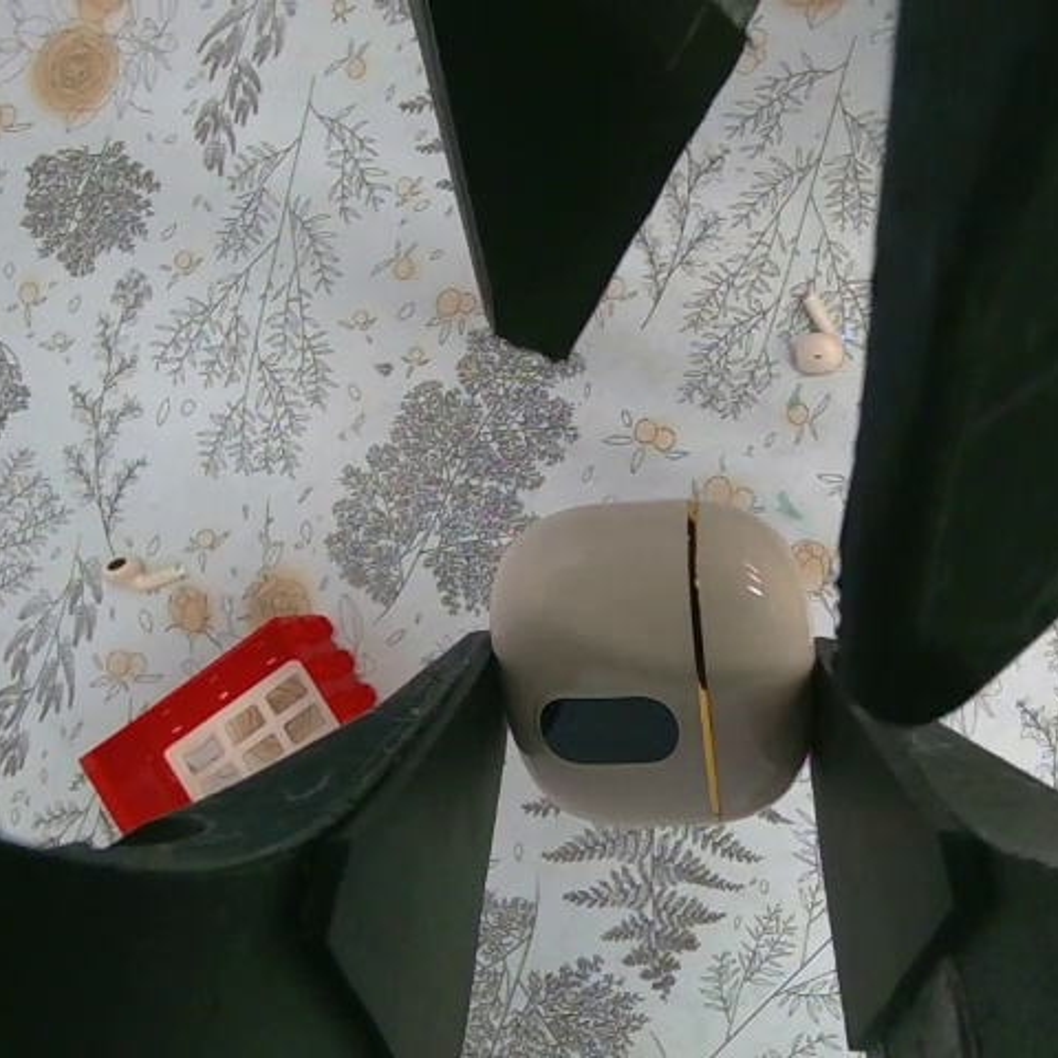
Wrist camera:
How broad is the cream charging case, in mm?
Looks like 42 mm.

What is the true 3D distance from the red box at (x=208, y=737) to the cream charging case at (x=649, y=605), in mm?
roughly 326 mm

